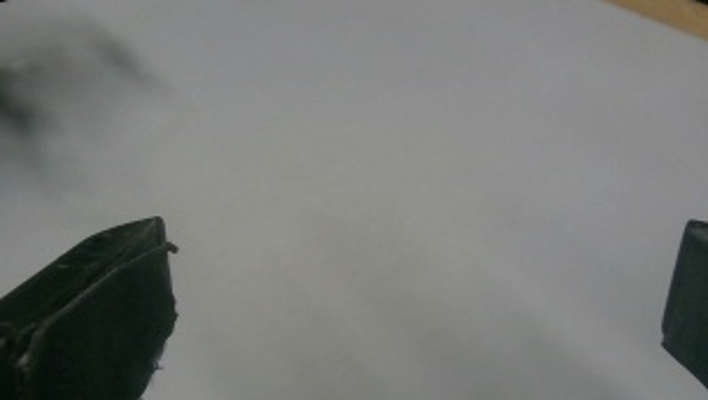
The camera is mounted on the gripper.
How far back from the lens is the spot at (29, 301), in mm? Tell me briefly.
The spot at (29, 301) is at a depth of 63 mm.
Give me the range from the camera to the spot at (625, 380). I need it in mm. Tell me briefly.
Along the camera's viewing axis, the spot at (625, 380) is 205 mm out.
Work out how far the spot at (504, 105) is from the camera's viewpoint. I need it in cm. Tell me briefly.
The distance from the camera to the spot at (504, 105) is 33.5 cm.
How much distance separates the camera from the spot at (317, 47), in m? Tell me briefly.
The spot at (317, 47) has a depth from the camera of 0.395 m.
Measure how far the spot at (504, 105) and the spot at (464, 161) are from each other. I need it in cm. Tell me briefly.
The spot at (464, 161) lies at a distance from the spot at (504, 105) of about 6.3 cm.
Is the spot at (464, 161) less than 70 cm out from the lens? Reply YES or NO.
YES
